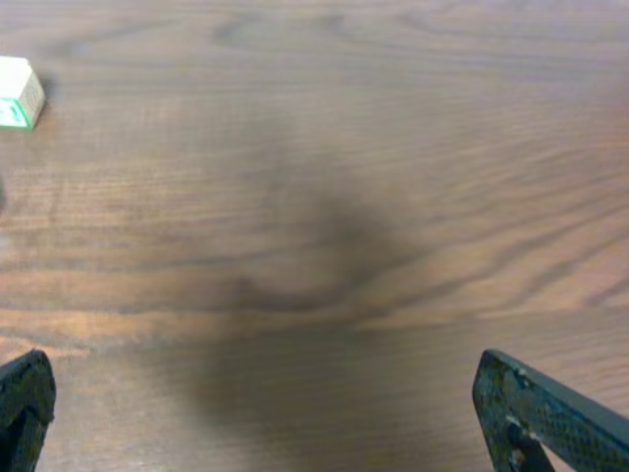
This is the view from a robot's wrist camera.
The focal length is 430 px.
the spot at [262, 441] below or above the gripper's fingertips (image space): below
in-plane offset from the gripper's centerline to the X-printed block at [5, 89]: left by 16.8 centimeters; up by 4.2 centimeters
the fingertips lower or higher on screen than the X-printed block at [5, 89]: lower
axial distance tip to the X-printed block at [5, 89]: 22.1 centimeters
